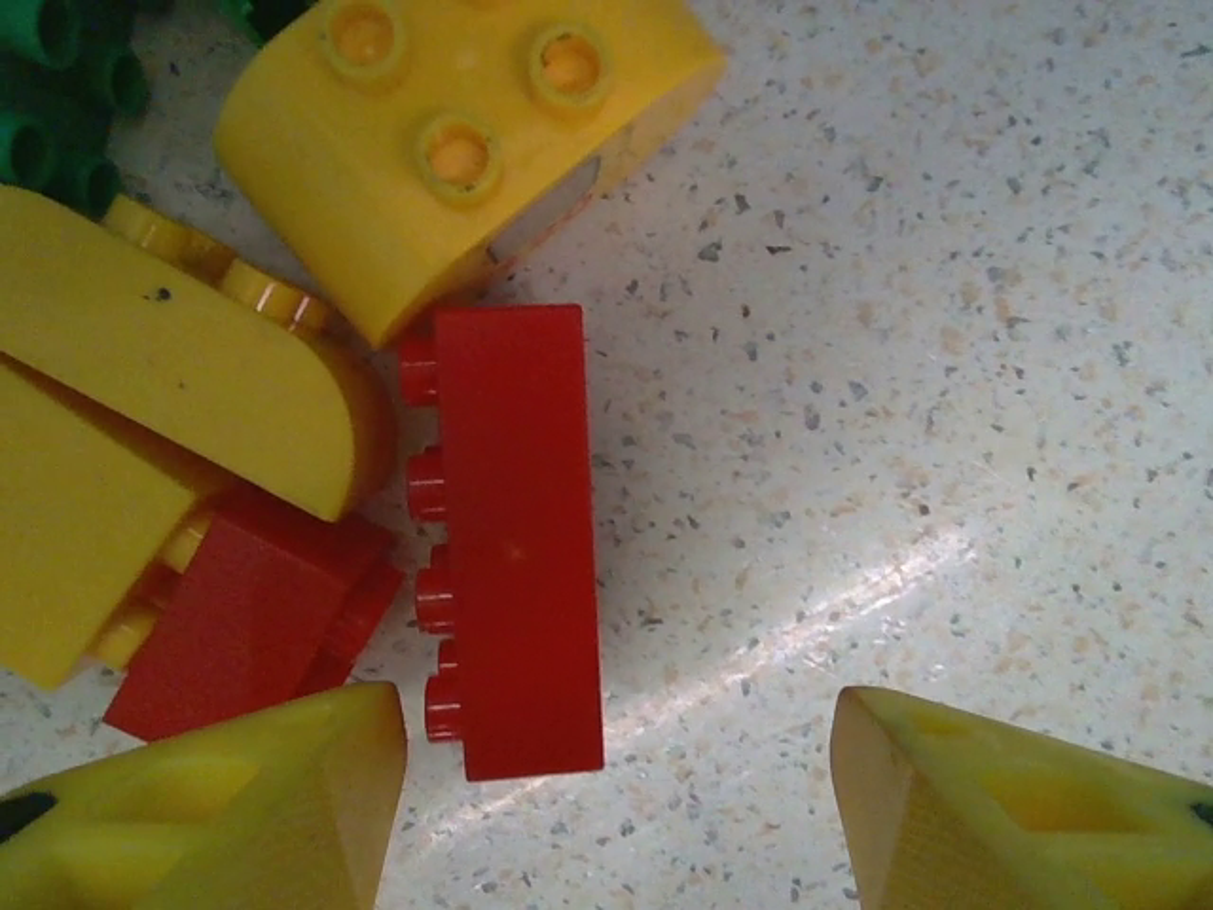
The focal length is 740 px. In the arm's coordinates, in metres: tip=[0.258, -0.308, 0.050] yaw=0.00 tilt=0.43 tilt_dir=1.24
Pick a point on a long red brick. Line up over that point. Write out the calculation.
Long red brick: at (508, 541)
Spot straight below the gripper: (609, 702)
Error right in the image ≈ -0.013 m
Error up in the image ≈ 0.022 m
Image right, in the arm's axes = (cos(yaw), sin(yaw)) = (cos(0.00), sin(0.00)) = (1.000, 0.000)
Image up, in the arm's axes = (-sin(yaw), cos(yaw)) = (0.000, 1.000)
Move = error right * image right + error up * image up = -0.013 * (1.000, 0.000) + 0.022 * (0.000, 1.000) = (-0.013, 0.022) m
Goal = tip + move = (0.258, -0.308) + (-0.013, 0.022) = (0.245, -0.286) m
Length of the move = sqrt((-0.013)^2 + 0.022^2) = 0.026 m
Lined up before the move (within 0.02 m)? 0.026 >= 0.02, so no
